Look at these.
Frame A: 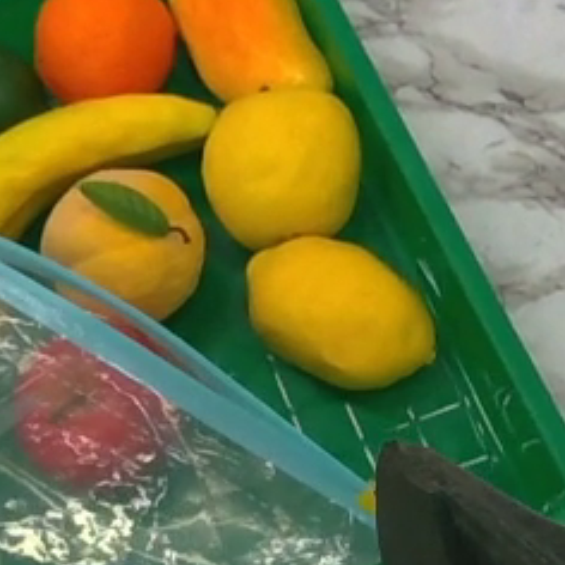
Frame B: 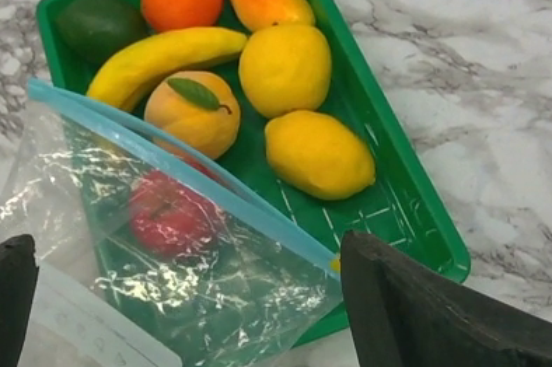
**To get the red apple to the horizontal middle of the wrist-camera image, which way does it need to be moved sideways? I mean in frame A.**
right

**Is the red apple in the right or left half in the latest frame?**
left

